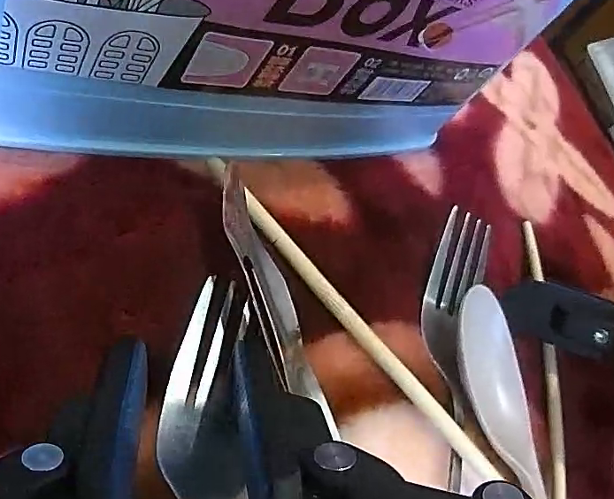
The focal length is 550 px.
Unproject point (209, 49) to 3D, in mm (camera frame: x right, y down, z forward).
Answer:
(-21, -46, 119)

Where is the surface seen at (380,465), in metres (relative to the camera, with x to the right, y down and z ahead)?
(0.013, 0.034, 0.083)

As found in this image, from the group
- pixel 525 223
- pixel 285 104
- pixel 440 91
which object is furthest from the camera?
pixel 525 223

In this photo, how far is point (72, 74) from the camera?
0.373ft

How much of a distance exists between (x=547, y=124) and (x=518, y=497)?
10.83 inches

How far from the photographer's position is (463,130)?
0.242 meters

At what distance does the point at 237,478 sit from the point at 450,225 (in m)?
0.114

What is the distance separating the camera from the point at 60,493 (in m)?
0.071

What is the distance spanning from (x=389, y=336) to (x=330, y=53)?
0.079 m

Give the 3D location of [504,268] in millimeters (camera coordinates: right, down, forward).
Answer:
(78, 8, 205)

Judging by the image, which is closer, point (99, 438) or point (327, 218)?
point (99, 438)

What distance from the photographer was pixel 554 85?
0.341 meters

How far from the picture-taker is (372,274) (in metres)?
0.165

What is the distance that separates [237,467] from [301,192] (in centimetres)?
8.7

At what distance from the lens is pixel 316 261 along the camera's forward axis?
6.14 inches

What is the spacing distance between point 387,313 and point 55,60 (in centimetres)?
11.3

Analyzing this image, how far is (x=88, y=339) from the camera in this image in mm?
113

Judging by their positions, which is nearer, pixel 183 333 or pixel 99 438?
pixel 99 438

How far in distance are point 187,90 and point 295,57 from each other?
0.095 ft

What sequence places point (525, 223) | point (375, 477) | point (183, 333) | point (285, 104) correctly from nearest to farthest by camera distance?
point (375, 477) < point (183, 333) < point (285, 104) < point (525, 223)

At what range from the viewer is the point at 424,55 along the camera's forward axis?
0.151m

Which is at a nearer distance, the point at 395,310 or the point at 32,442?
the point at 32,442

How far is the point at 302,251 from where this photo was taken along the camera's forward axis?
156mm
